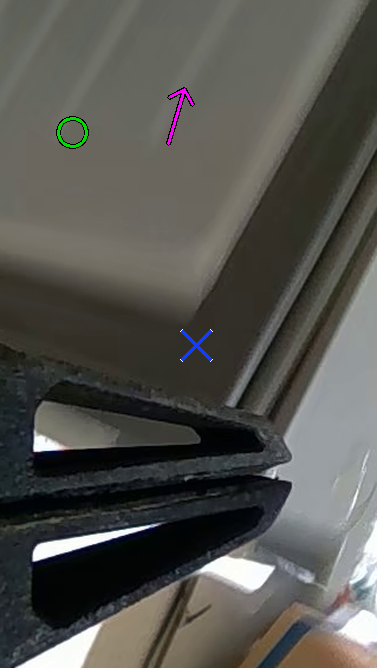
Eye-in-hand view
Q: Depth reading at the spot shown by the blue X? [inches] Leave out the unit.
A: 7.4
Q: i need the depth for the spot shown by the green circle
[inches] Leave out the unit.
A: 10.2
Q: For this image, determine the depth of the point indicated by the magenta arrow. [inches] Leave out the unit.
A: 9.1
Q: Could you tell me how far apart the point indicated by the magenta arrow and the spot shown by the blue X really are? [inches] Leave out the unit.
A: 3.4
